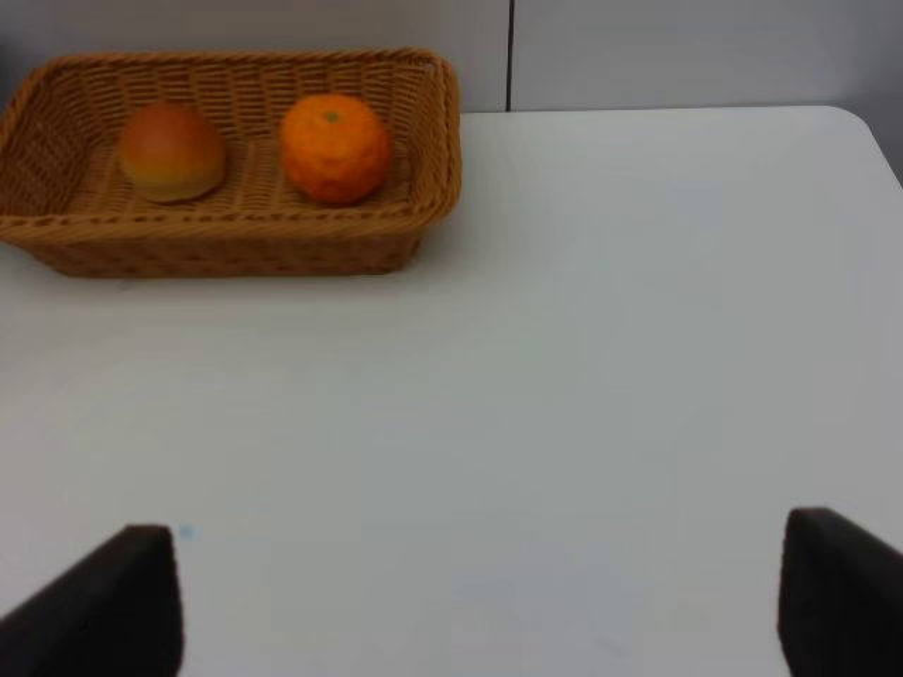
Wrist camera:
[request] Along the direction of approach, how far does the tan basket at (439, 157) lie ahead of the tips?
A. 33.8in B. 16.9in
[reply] B. 16.9in
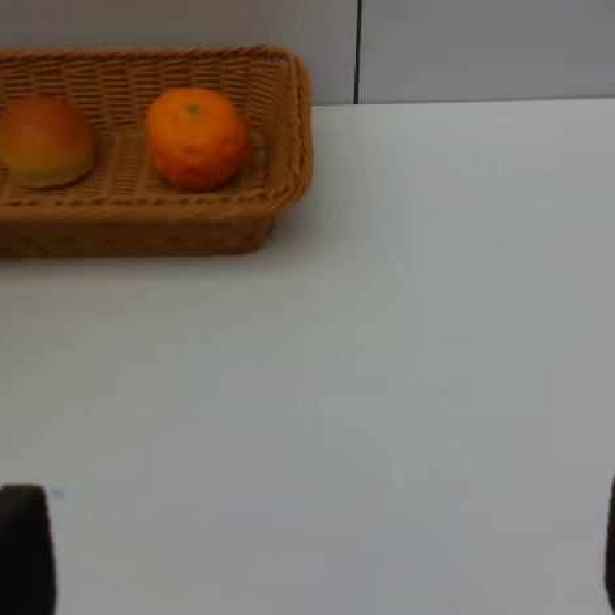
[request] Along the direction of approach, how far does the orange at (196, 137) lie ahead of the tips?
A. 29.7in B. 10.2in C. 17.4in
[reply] C. 17.4in
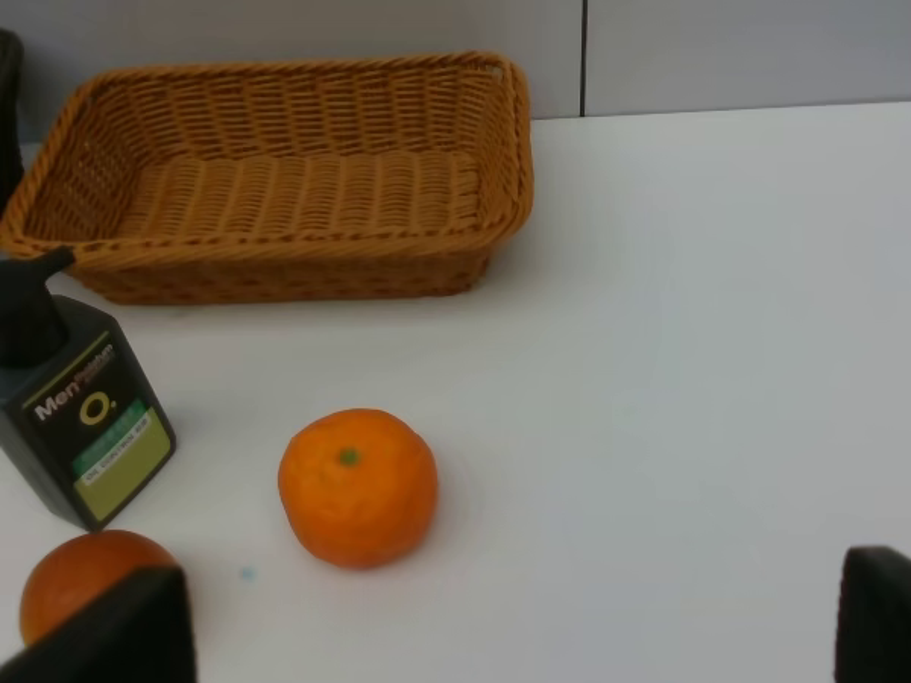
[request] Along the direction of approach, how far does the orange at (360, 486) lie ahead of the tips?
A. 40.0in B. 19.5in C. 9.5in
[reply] C. 9.5in
